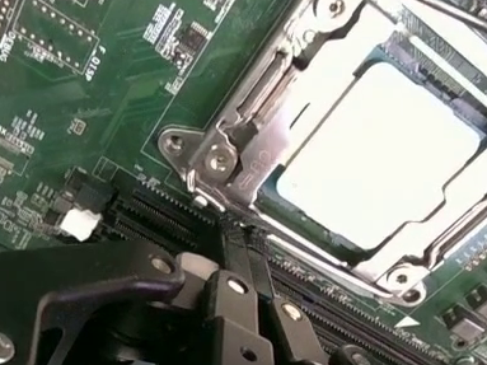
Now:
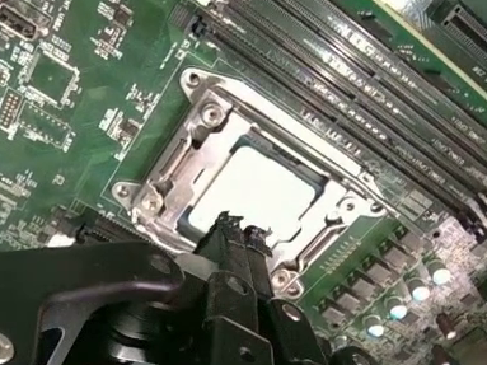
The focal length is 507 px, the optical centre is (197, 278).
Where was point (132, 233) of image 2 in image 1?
[184, 209]
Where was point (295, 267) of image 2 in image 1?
[423, 261]
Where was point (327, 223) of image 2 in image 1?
[486, 193]
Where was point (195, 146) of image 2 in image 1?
[298, 66]
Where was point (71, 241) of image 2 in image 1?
[95, 220]
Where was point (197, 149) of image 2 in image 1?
[302, 70]
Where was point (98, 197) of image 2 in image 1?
[137, 154]
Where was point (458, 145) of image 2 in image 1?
out of view
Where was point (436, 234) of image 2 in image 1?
out of view
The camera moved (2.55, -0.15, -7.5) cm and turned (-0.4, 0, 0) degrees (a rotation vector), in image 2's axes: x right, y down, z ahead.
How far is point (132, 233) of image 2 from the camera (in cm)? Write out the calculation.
Same point in image 1: (184, 209)
Lens distortion: small
Without the rotation = (184, 209) rotated by (0.4, 0, 0) degrees = (184, 205)
Parallax in x = 184 - 132 = 52 px
Pixels from centre = 184 - 197 = -13 px
Depth = (focal length * move right - pixels from centre * move ahead) / parallax = (507 * 2.55 - (-13) * (-7.5)) / 52 = (1292.85 - 97.5) / 52 = 1195.35 / 52 = 23.0 cm
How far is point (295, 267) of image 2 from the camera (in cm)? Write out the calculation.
Same point in image 1: (423, 261)
Lens distortion: small
Without the rotation = (423, 261) rotated by (0.4, 0, 0) degrees = (423, 257)
Parallax in x = 423 - 295 = 128 px
Pixels from centre = 423 - 197 = 226 px
Depth = (focal length * move right - pixels from centre * move ahead) / parallax = (507 * 2.55 - 226 * (-7.5)) / 128 = (1292.85 - (-1695)) / 128 = 2987.85 / 128 = 23.3 cm
